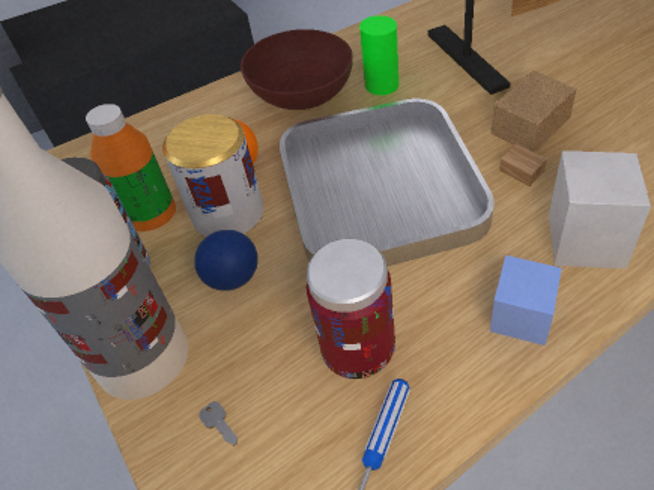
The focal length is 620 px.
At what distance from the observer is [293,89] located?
796 mm

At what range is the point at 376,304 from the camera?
465 mm

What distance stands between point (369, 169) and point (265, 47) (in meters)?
0.236

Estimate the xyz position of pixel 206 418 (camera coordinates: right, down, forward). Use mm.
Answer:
(-93, 137, 533)

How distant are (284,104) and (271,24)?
1.800 meters

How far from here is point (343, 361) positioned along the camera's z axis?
1.682ft

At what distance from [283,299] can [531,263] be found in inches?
9.12

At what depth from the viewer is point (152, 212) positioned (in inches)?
25.92

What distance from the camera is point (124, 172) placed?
61.0 cm

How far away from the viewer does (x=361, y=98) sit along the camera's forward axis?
77.6 cm

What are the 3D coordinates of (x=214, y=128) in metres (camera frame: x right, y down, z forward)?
(-0.105, -0.111, 0.597)

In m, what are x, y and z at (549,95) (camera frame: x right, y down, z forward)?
(0.255, -0.171, 0.671)

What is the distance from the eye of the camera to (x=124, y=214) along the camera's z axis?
58.2 cm

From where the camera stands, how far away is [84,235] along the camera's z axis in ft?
1.370

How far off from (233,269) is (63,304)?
15.8 cm

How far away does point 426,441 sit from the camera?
0.498 m
